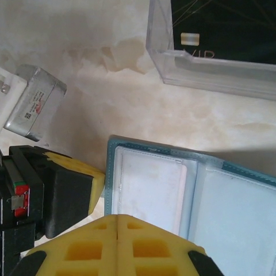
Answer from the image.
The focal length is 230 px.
Operator: How far is the dark credit card @ (243, 28) from my fingertips? [centimeters] Tell me briefly.
Robot: The dark credit card @ (243, 28) lies roughly 11.7 cm from the fingertips.
